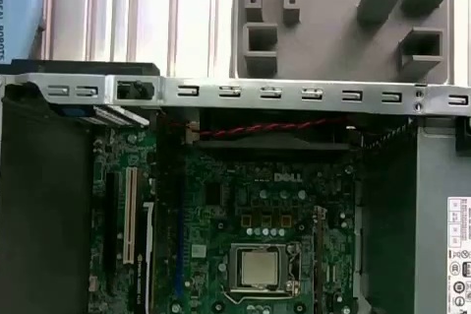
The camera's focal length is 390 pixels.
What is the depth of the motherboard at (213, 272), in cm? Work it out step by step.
Physical size ≈ 24.1 cm
Edges: (90, 265), (352, 280)
Apparent size = √((352 − 90)² + (280 − 265)²) = 262 px
Depth = focal length × physical size / apparent size = 390 × 24.1 / 262 = 35.9 cm
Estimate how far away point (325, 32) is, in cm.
37.8
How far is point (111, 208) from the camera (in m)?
0.353
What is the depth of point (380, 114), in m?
0.218
